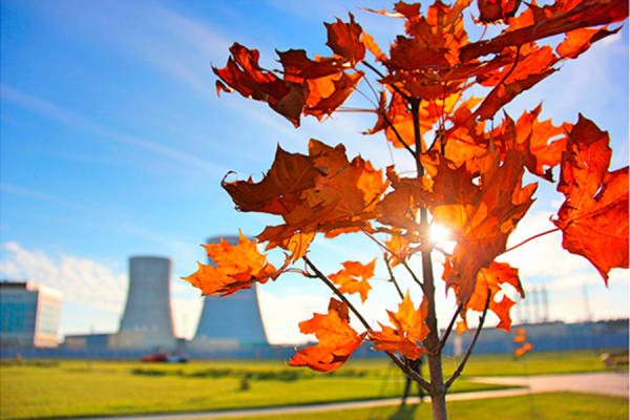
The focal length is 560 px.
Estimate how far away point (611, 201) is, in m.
0.592
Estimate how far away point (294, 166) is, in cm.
59.6
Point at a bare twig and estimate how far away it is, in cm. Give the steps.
Position in the image: (471, 344)
Endpoints: (447, 389), (491, 292)
Size in the image = sqrt((491 - 447)**2 + (389 - 292)**2) = 107 px
True size ~ 12.1 cm
Distance from the camera = focal length * true size / size in the image = 560 * 12.1 / 107 = 63.3 cm
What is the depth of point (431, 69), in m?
0.629
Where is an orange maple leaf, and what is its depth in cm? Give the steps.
Position in the image: (482, 209)
Endpoints: (457, 297), (511, 121)
Size in the image = sqrt((511 - 457)**2 + (297 - 121)**2) = 184 px
True size ~ 19.3 cm
Distance from the camera = focal length * true size / size in the image = 560 * 19.3 / 184 = 58.7 cm
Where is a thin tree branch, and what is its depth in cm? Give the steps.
Position in the image: (368, 327)
Endpoints: (303, 256), (427, 391)
Size in the image = sqrt((427 - 303)**2 + (391 - 256)**2) = 183 px
True size ~ 20.5 cm
Distance from the camera = focal length * true size / size in the image = 560 * 20.5 / 183 = 62.7 cm
